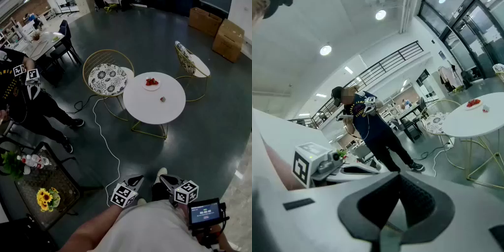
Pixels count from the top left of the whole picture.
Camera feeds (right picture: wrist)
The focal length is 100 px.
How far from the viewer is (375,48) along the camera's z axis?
4569 millimetres

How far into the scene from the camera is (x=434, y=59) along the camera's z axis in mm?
4041

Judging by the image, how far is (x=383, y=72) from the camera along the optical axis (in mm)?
4777

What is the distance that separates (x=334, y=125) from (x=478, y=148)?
635.1 centimetres

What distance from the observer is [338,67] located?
4834 millimetres

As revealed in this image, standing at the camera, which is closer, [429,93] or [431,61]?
[431,61]

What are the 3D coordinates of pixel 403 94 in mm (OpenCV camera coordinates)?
(1485, -1947, 5522)

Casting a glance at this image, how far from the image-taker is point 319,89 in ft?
17.621

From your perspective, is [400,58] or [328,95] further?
[328,95]

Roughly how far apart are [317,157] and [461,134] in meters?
0.544

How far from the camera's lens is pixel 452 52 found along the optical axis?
2.958 metres

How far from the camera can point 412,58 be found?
4.265m

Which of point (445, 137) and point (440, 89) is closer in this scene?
point (445, 137)

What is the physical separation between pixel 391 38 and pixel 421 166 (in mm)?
6377

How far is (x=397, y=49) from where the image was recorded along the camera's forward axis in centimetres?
441.5

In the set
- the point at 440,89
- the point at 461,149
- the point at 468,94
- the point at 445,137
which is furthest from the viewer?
the point at 440,89

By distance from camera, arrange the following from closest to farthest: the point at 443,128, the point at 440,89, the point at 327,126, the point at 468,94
the point at 443,128, the point at 468,94, the point at 440,89, the point at 327,126

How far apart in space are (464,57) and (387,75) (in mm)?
3767

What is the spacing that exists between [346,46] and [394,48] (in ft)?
8.256

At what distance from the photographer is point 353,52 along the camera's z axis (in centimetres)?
445.1

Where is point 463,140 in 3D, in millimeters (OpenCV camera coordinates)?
(1233, 221, 1052)

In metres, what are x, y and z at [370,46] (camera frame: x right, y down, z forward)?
(-0.598, -4.369, 4.560)

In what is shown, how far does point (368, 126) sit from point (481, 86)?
4045mm
